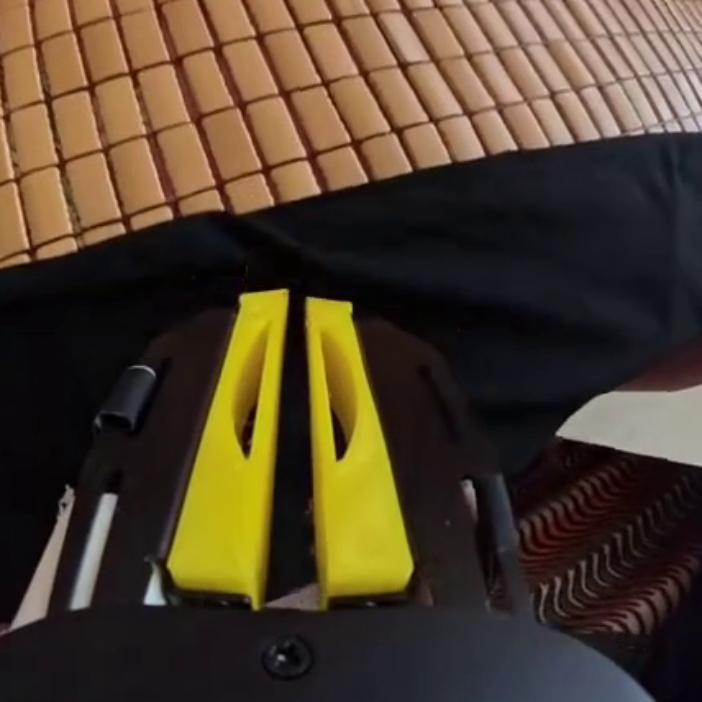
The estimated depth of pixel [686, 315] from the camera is 26.1 centimeters.
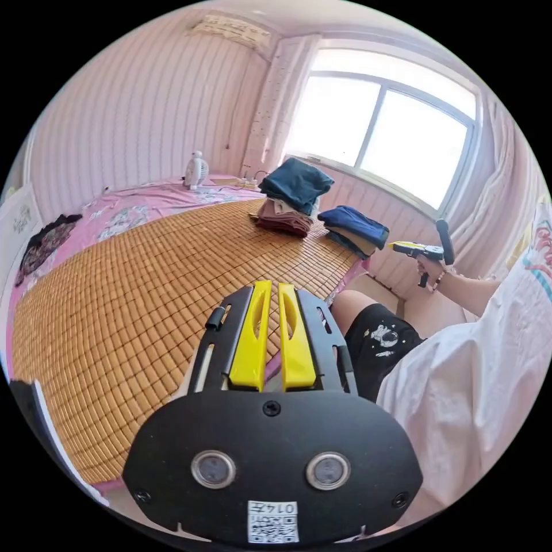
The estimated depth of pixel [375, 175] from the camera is 116.4 centimeters.
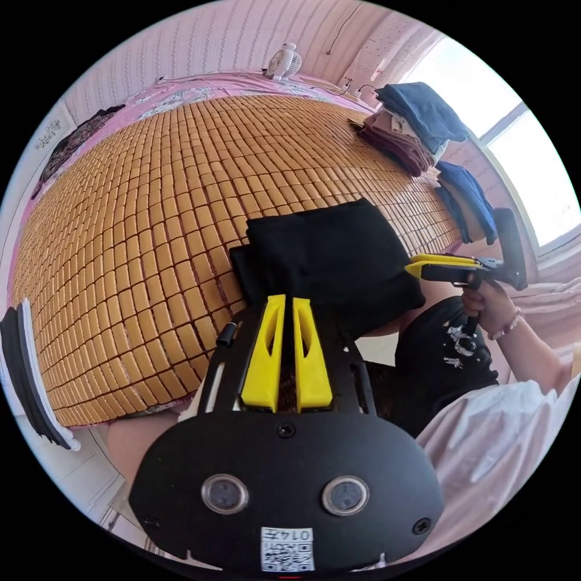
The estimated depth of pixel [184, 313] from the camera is 18.1 centimeters.
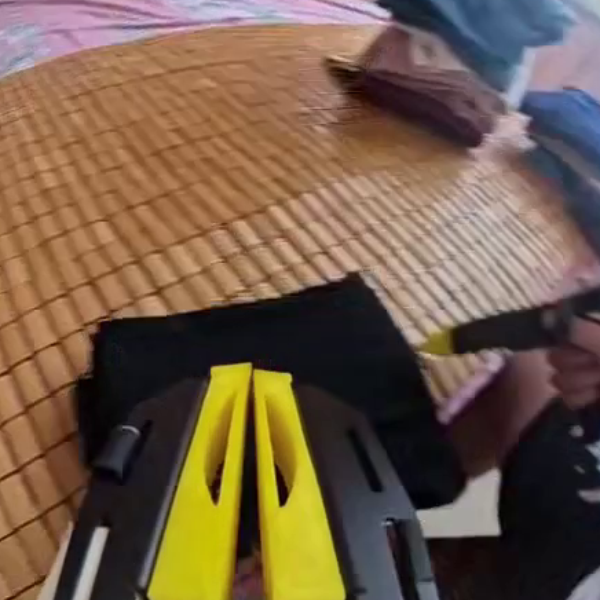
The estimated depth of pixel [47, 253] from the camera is 32.1 centimeters.
